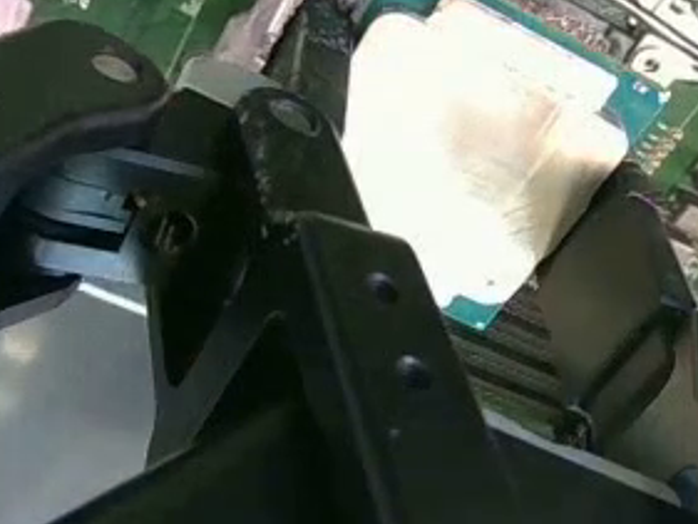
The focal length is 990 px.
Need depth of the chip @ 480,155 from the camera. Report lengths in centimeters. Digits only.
14.2

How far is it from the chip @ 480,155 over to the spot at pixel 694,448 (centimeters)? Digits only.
5.7

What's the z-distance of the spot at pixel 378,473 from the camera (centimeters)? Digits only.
6.9

